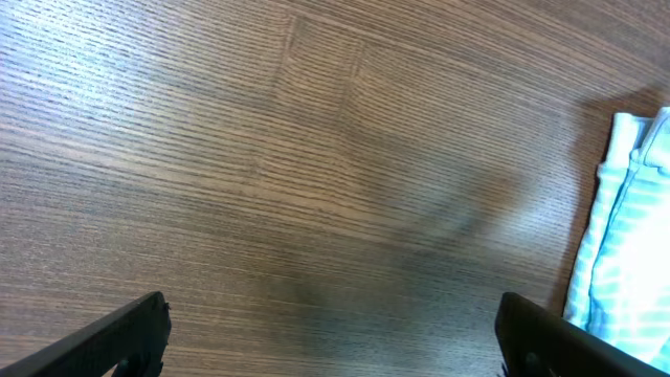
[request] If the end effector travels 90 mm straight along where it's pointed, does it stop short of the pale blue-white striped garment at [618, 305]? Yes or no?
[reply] yes
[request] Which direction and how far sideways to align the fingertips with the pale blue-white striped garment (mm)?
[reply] right: 206 mm
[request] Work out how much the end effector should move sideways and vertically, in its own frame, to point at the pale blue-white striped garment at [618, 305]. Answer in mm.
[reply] right: 206 mm, down: 111 mm
